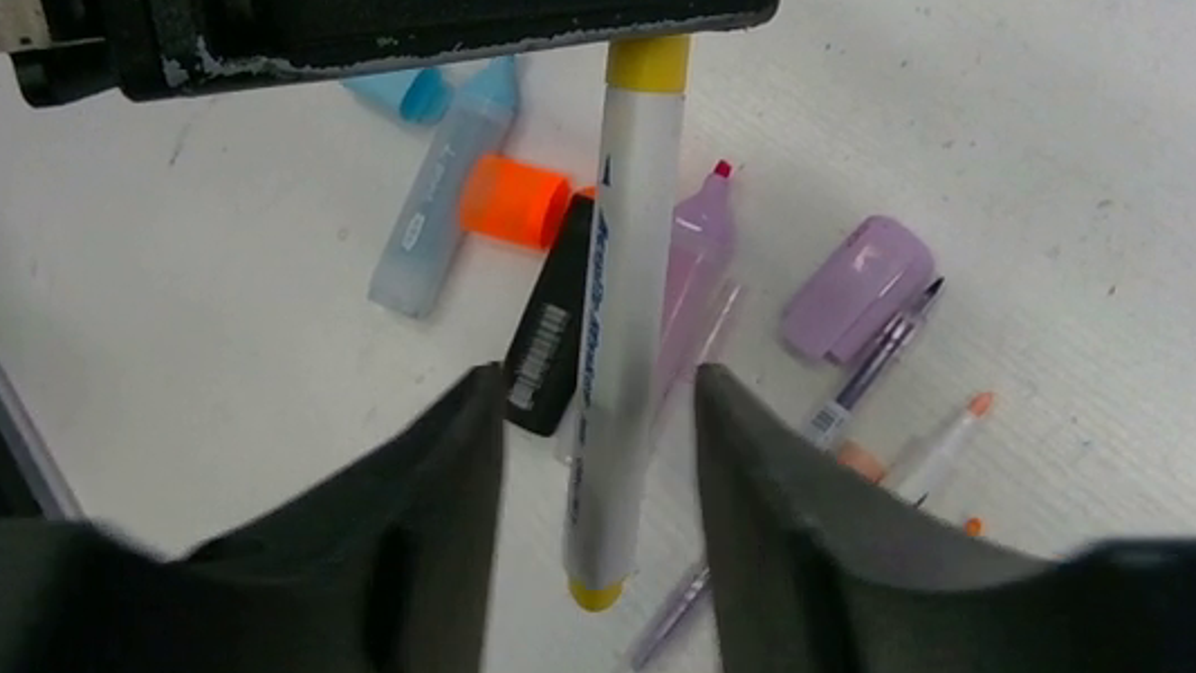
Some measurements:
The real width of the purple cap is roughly 2.3 cm.
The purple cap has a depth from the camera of 23.8 cm.
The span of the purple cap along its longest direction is 4.5 cm.
